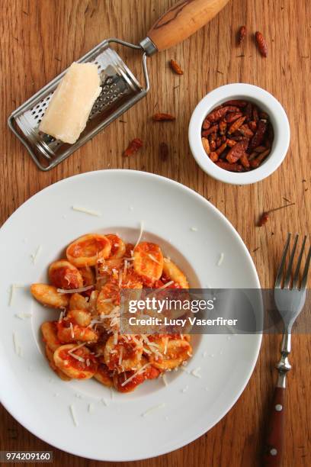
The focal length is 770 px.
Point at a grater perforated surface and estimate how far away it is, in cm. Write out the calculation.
Pixel: (100, 111)
Edge pixels: (25, 145), (144, 58)
Span in the image = √((144 − 25)² + (145 − 58)²) = 147 px
Real span ≈ 13.4 cm
Distance = focal length × real span ÷ span in the image = 770 × 13.4 ÷ 147 = 70.2 cm
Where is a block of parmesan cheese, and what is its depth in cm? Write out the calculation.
Pixel: (72, 103)
Edge pixels: (56, 137), (91, 63)
Span in the image = √((91 − 56)² + (137 − 63)²) = 82 px
Real span ≈ 7.0 cm
Distance = focal length × real span ÷ span in the image = 770 × 7.0 ÷ 82 = 65.7 cm
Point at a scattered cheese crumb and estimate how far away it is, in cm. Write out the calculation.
Pixel: (87, 210)
Edge pixels: (72, 207), (100, 215)
Span in the image = √((100 − 72)² + (215 − 207)²) = 29 px
Real span ≈ 2.6 cm
Distance = focal length × real span ÷ span in the image = 770 × 2.6 ÷ 29 = 69.0 cm
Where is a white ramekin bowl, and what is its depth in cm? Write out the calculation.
Pixel: (264, 106)
Edge pixels: (192, 114), (287, 148)
Span in the image = √((287 − 192)² + (148 − 114)²) = 101 px
Real span ≈ 8.7 cm
Distance = focal length × real span ÷ span in the image = 770 × 8.7 ÷ 101 = 66.3 cm
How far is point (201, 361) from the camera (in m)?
0.67
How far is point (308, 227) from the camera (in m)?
0.71
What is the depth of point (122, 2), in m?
0.71
